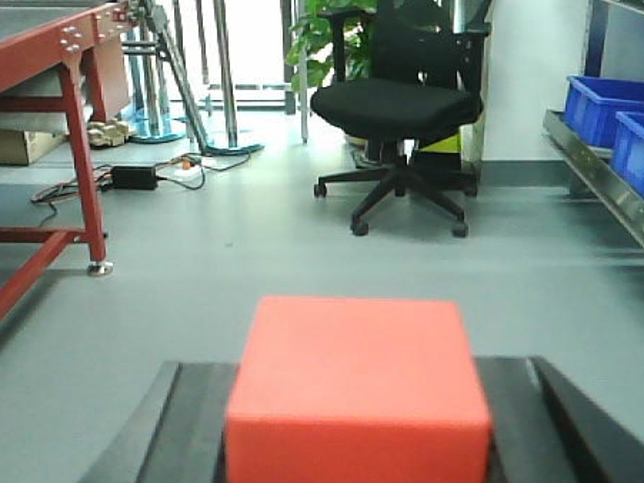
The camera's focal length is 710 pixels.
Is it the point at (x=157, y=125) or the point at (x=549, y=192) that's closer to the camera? Pretty sure it's the point at (x=549, y=192).
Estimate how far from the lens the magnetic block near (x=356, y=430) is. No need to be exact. 9 cm.
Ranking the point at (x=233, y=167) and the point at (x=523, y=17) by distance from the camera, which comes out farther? the point at (x=233, y=167)
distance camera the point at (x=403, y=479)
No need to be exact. That's 9 cm.
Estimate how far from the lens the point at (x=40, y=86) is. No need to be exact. I'd say 209 cm.
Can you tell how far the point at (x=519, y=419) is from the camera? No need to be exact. 10 cm or so.
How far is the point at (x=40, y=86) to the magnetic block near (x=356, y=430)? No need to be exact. 221 cm
